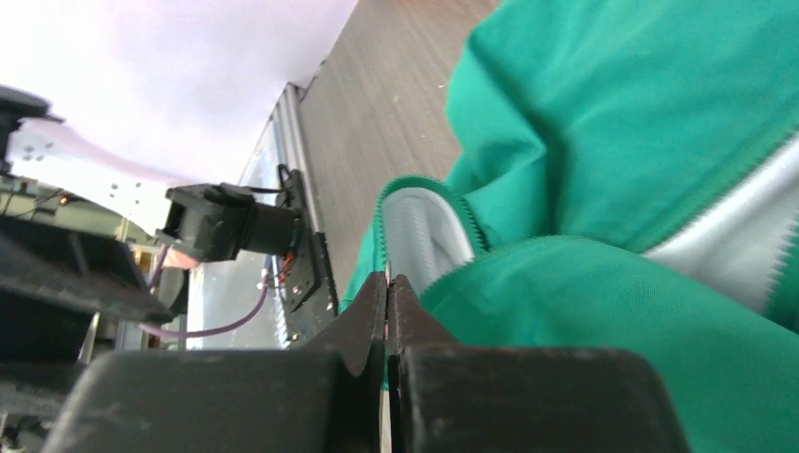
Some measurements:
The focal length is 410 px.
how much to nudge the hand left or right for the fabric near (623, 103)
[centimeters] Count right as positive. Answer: 10.4
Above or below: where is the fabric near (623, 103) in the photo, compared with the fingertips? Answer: above
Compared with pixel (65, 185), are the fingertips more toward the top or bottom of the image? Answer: bottom
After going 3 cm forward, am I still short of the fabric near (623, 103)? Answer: yep
